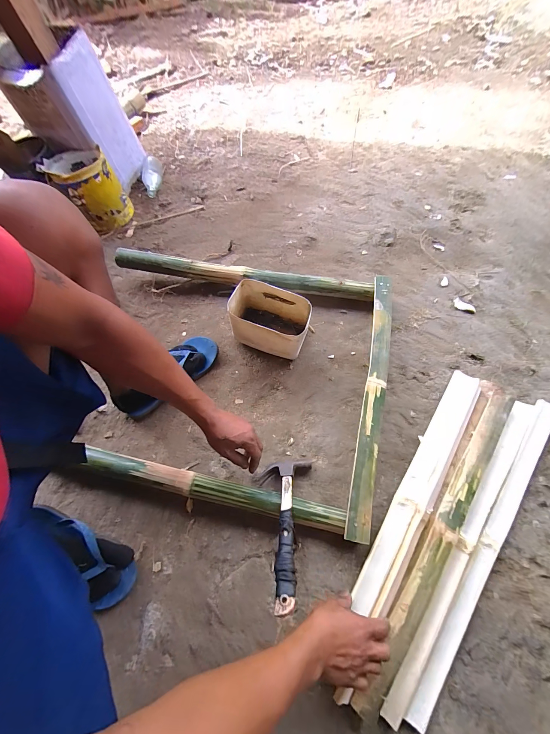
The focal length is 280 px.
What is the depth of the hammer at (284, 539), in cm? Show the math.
Edges: (293, 460), (275, 616)
Physical size across the line of sight ≈ 27.9 cm
Apparent size = √((293 - 275)² + (616 - 460)²) = 157 px
Distance from the camera = focal length × physical size / apparent size = 280 × 27.9 / 157 = 49.8 cm
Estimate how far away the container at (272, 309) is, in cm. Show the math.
Edges: (227, 303), (307, 332)
Physical size across the line of sight ≈ 20.7 cm
Apparent size = √((307 - 227)² + (332 - 303)²) = 85 px
Distance from the camera = focal length × physical size / apparent size = 280 × 20.7 / 85 = 68.2 cm
